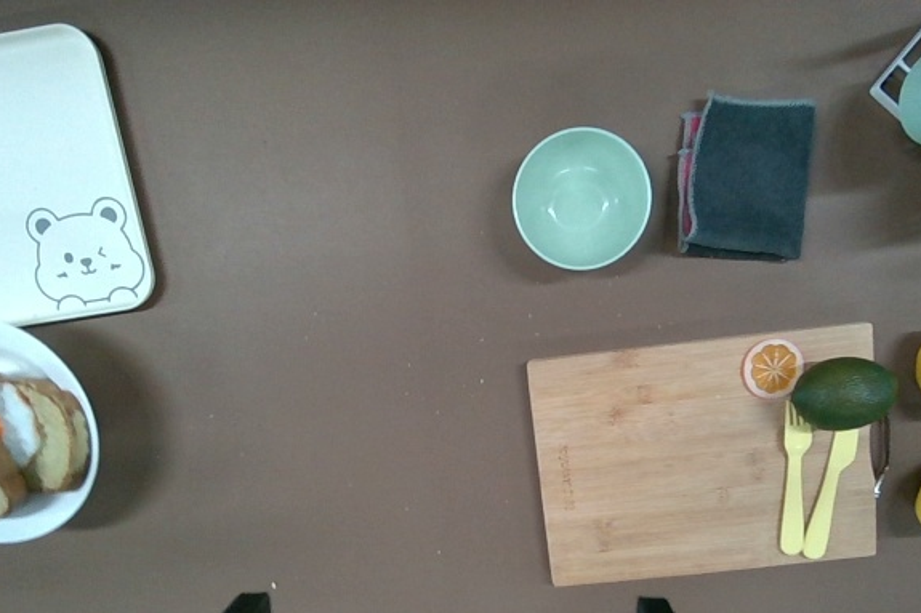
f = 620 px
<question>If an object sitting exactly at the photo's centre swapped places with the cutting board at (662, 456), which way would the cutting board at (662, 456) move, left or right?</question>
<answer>left</answer>
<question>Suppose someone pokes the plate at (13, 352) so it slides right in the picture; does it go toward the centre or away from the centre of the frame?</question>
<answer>toward the centre</answer>
